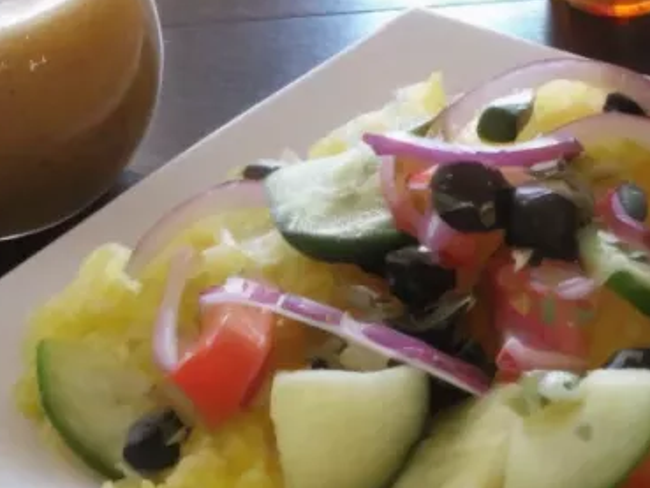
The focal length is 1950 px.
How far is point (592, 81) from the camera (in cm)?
53.4
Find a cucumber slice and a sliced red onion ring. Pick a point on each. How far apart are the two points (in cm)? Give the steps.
Cucumber slice: pixel (585, 443), depth ≈ 42.1 cm
Sliced red onion ring: pixel (349, 332), depth ≈ 46.0 cm
Difference across the image ≈ 5.7 cm
Depth difference = 46.0 - 42.1 = 3.9 cm
Distance = √(difference across the image² + depth difference²) = √(5.7² + 3.9²) = 6.9 cm
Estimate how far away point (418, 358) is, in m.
0.450
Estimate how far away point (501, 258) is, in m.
0.480
